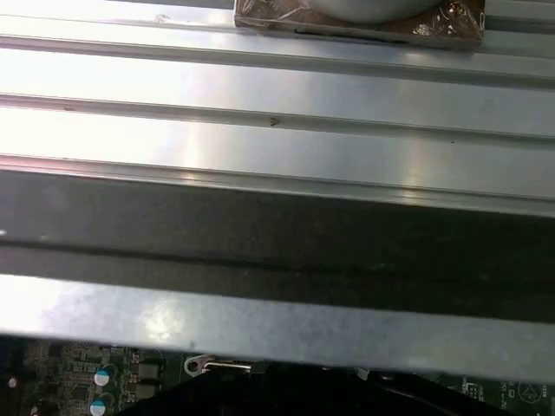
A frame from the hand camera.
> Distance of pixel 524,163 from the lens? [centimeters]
21.7cm
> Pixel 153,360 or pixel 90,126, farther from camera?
Pixel 90,126
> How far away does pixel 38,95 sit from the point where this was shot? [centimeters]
21.8cm
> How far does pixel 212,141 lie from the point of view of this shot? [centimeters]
22.0cm
